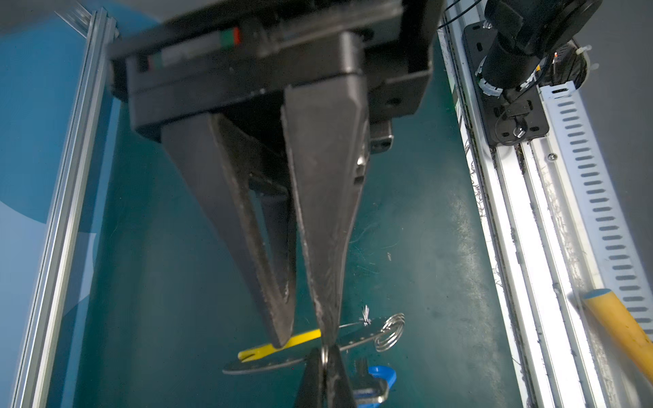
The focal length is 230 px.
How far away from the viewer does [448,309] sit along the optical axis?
11.76 inches

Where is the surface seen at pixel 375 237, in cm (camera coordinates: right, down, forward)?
(7.9, 2.4, 33.9)

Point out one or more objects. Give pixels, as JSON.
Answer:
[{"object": "yellow sleeve", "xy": [300, 336]}, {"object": "blue-tagged key", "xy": [382, 374]}]

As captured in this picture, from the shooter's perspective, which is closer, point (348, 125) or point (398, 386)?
point (348, 125)

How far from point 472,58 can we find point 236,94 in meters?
0.424

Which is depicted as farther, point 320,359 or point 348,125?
point 320,359

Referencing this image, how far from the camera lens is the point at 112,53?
0.068m

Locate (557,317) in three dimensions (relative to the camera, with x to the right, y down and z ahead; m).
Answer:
(0.283, 0.109, 0.274)

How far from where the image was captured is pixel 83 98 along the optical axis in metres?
0.443

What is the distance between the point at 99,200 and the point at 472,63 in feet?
2.353

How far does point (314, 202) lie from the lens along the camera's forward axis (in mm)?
67

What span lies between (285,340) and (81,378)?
0.574 metres

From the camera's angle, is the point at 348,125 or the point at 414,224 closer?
the point at 348,125

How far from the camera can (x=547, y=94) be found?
32.0 cm

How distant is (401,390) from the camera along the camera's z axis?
0.292m

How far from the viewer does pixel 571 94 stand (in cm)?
31.5

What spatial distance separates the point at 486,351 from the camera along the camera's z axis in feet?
0.920

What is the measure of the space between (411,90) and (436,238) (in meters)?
0.285
